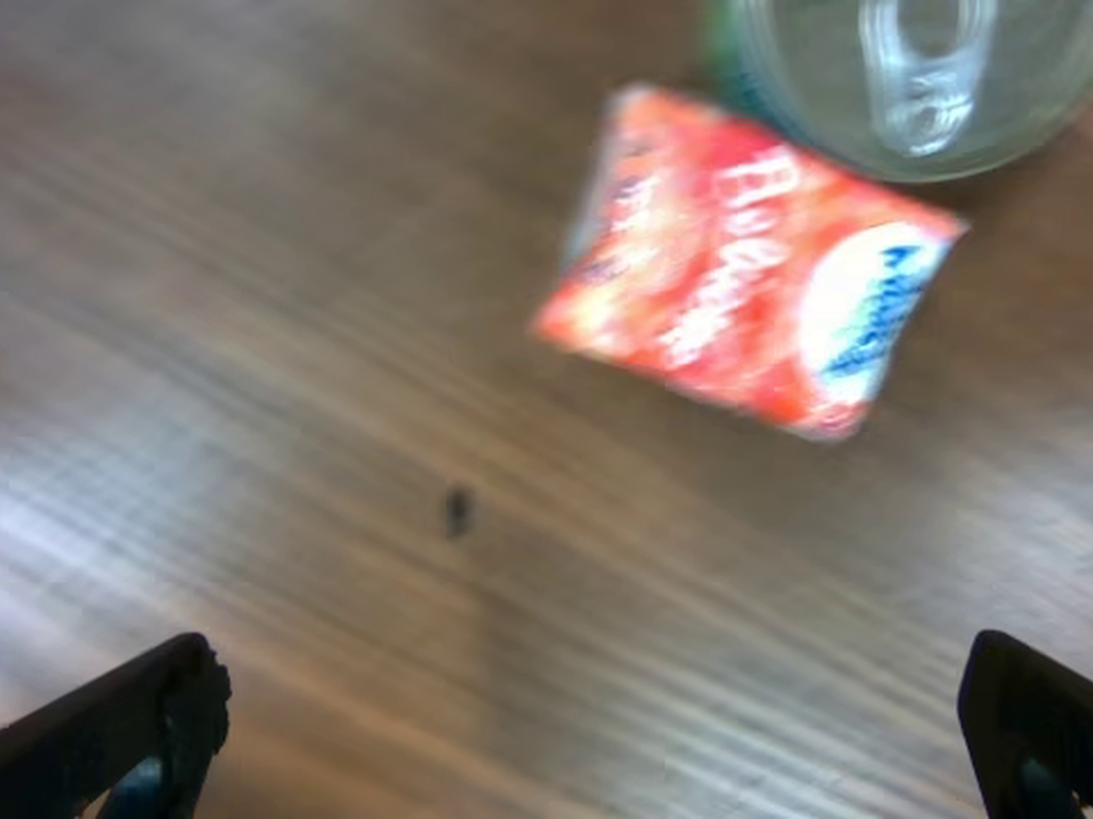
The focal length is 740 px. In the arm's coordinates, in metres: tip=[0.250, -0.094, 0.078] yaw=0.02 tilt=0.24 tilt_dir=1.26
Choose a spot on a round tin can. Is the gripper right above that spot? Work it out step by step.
Round tin can: at (923, 87)
Where the gripper would land: (561, 464)
Error right in the picture ≈ 0.067 m
Error up in the picture ≈ 0.083 m
Picture right, in the arm's axes = (cos(yaw), sin(yaw)) = (cos(0.02), sin(0.02)) = (1.000, 0.020)
Picture up, in the arm's axes = (-sin(yaw), cos(yaw)) = (-0.020, 1.000)
Move = error right * picture right + error up * picture up = 0.067 * (1.000, 0.020) + 0.083 * (-0.020, 1.000) = (0.065, 0.084) m
Target = tip + move = (0.250, -0.094) + (0.065, 0.084) = (0.315, -0.010) m
Length of the move = sqrt(0.065^2 + 0.084^2) = 0.106 m
Lined up (within 0.02 m)? 0.106 >= 0.02, so no
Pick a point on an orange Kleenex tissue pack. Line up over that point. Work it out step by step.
Orange Kleenex tissue pack: at (752, 269)
Where the gripper would land: (561, 464)
Error right in the picture ≈ 0.035 m
Error up in the picture ≈ 0.049 m
Picture right, in the arm's axes = (cos(yaw), sin(yaw)) = (cos(0.02), sin(0.02)) = (1.000, 0.020)
Picture up, in the arm's axes = (-sin(yaw), cos(yaw)) = (-0.020, 1.000)
Move = error right * picture right + error up * picture up = 0.035 * (1.000, 0.020) + 0.049 * (-0.020, 1.000) = (0.034, 0.050) m
Target = tip + move = (0.250, -0.094) + (0.034, 0.050) = (0.284, -0.044) m
Length of the move = sqrt(0.034^2 + 0.050^2) = 0.060 m
Lined up already (within 0.02 m)? 0.060 >= 0.02, so no
